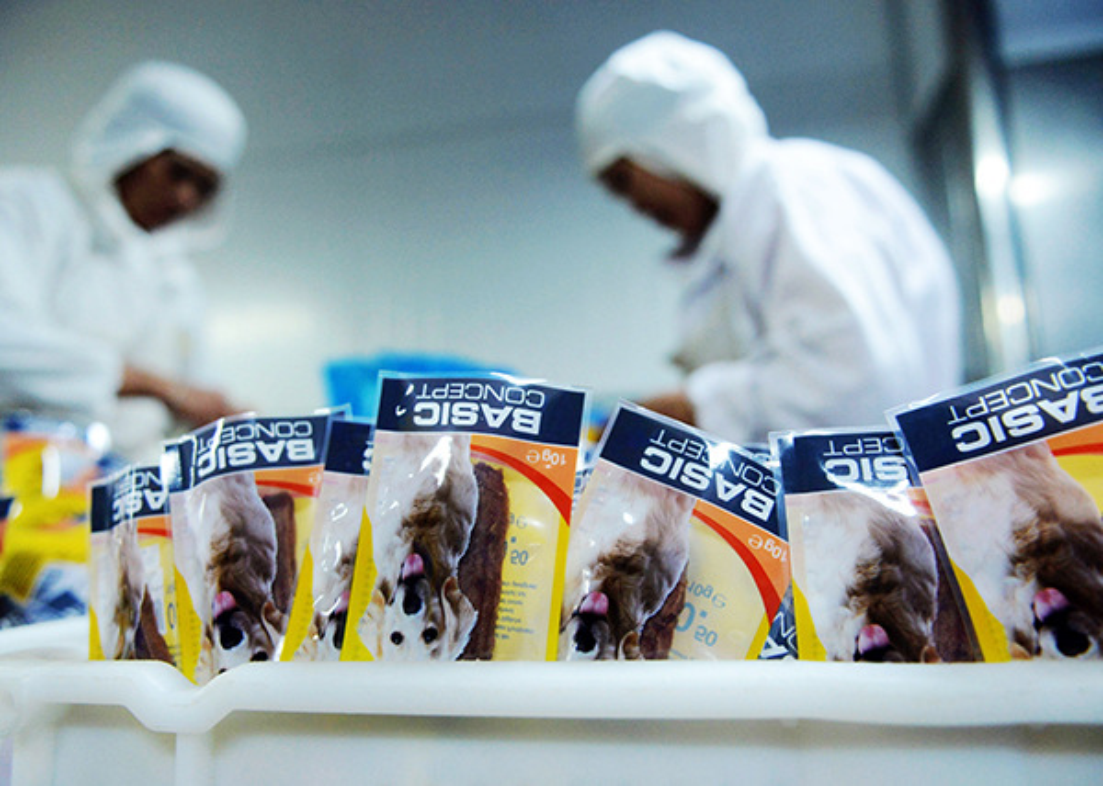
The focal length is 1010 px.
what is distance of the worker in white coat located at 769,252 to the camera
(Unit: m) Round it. Roughly 1.18 m
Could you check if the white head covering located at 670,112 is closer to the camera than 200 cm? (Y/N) Y
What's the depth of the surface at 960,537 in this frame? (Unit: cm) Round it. Roughly 54 cm
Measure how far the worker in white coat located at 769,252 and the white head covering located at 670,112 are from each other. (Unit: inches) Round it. Roughly 9 in
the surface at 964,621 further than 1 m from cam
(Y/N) N
